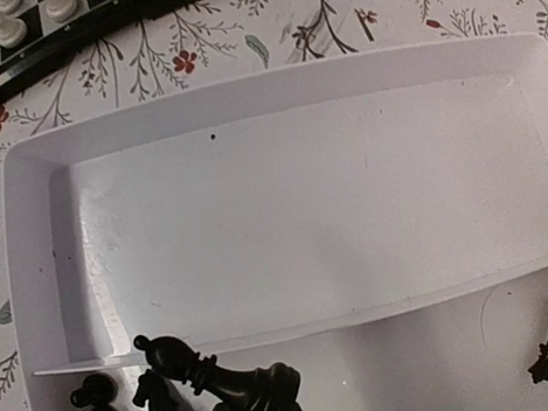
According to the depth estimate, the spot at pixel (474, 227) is 16.9 cm from the camera.
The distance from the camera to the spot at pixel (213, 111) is 17.5 cm.
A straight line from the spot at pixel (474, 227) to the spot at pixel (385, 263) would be 4.7 cm long.
